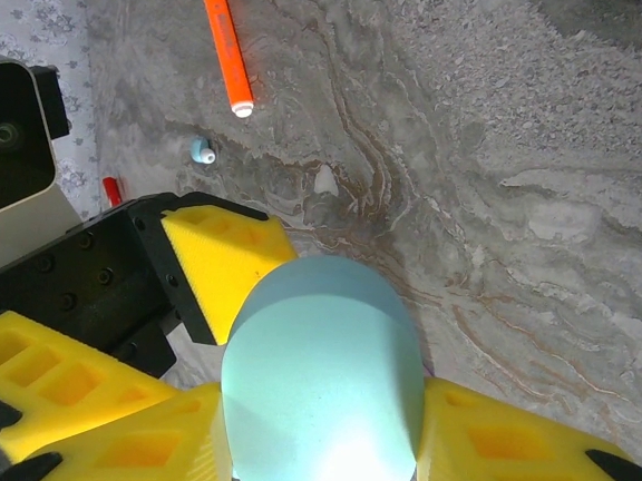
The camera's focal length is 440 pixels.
**Depth estimate for the pale blue charging case at 322,374, please. In centimeters, please.**
about 8.0 centimetres

**Find the real distance, not the image one, between the pale blue charging case at 322,374 and point 525,51. In centimeters, please.**
about 14.8 centimetres

**Okay, the orange pen at 225,45 versus point 525,51: which one's closer to the camera?**
point 525,51

**Camera distance of point 299,227 (centimeters)?**
about 28.5 centimetres

**Is the gap between the camera and point 42,263 smaller than 26 centimetres?**
yes

**From where the camera is, is point 447,114 the more distant one compared to point 603,477?**
yes

**Would you say point 609,166 is behind point 340,262, depth-wise, from the camera's view?**
yes

